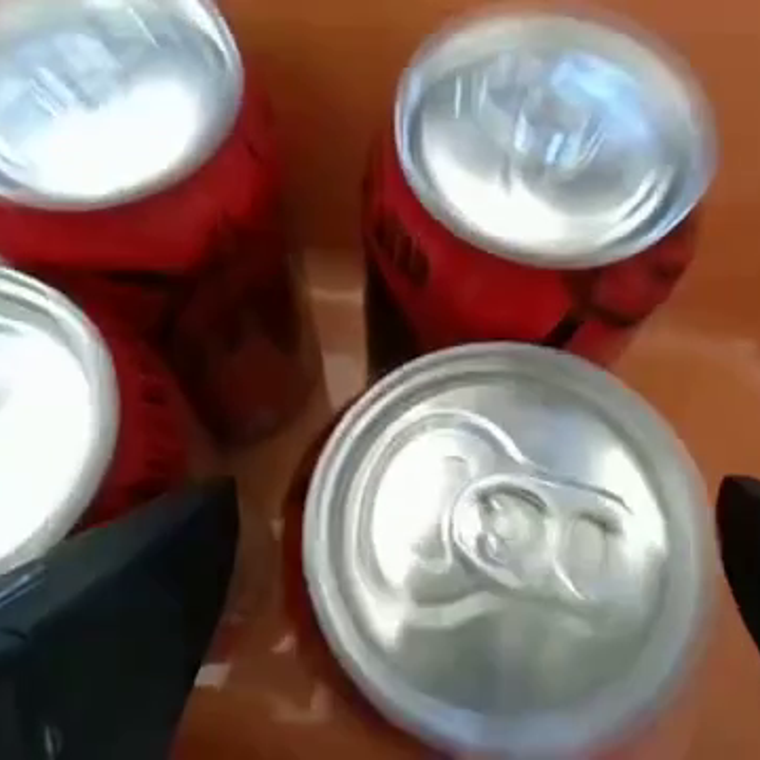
Prompt: Should a person facing the camera turn right to look at the silver can @ <509, 539>?
Response: No.

Prompt: Taking the top-left corner as the origin, which would have the minimum y pixel coordinate, the silver can @ <509, 539> or the red soda can @ <535, 186>?
Response: The red soda can.

Prompt: Using clock directions with 12 straight ahead, is the red soda can @ <535, 186> nearer 9 o'clock or 3 o'clock for someone in front of the camera facing it?
Response: 9 o'clock.

Prompt: Sliding the silver can @ <509, 539> straight sideways out of the frame, which way is the longer trip, left or right?
Response: Left.

Prompt: To centre the red soda can @ <535, 186> in the photo, should the red soda can @ <535, 186> be slid left or right, as seen from the camera?
Response: Left.

